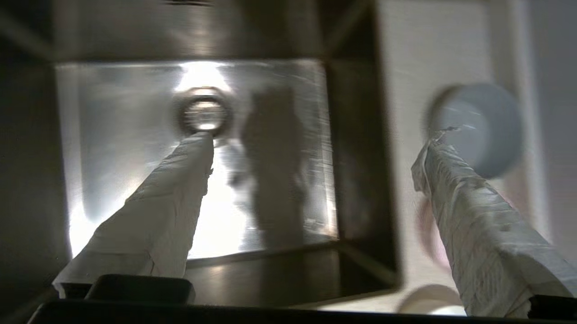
Can you tell how far the spot at (58, 240) is from the camera? Measure in centimeters. Roughly is fine.
~47 cm
